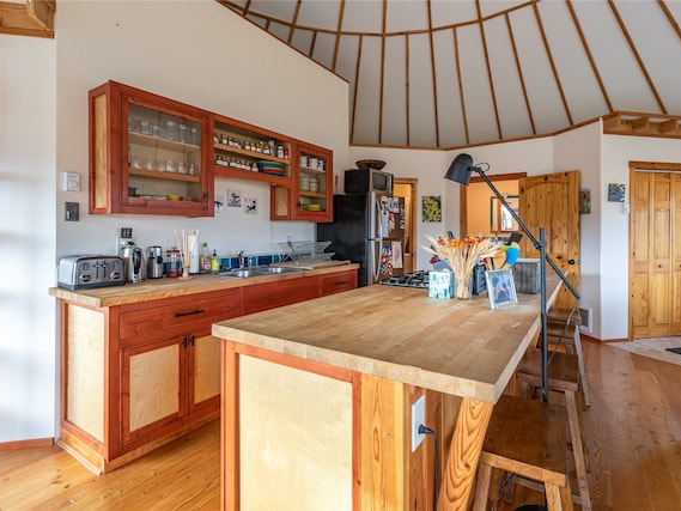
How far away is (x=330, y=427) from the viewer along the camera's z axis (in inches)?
43.3

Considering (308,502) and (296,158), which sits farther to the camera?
(296,158)

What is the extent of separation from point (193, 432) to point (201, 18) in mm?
2952

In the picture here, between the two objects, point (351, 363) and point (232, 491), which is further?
point (232, 491)

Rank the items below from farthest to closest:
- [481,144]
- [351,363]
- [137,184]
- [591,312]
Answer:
[481,144] → [591,312] → [137,184] → [351,363]

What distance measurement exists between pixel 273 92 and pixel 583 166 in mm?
3624

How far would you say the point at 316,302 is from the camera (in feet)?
5.57

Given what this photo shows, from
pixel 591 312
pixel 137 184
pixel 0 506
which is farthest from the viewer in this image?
pixel 591 312

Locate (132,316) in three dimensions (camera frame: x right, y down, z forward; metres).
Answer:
(-1.06, 0.31, 1.97)

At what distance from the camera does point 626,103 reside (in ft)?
14.8

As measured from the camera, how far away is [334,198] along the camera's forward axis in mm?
4173

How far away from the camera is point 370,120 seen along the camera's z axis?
19.0 ft

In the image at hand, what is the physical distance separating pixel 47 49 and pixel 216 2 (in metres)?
1.37

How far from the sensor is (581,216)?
4441 millimetres

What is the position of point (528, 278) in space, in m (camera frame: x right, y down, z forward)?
(0.99, 0.12, 1.95)

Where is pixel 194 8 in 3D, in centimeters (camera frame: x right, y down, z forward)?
(-109, -185, 289)

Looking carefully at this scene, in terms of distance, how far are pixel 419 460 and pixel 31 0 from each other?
271 cm

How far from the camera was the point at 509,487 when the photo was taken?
1709 mm

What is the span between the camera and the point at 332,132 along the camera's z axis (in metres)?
4.44

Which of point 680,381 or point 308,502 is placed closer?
point 308,502

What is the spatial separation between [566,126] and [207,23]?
458 cm

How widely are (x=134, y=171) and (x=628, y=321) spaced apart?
16.7ft

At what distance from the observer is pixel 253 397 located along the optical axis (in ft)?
4.18
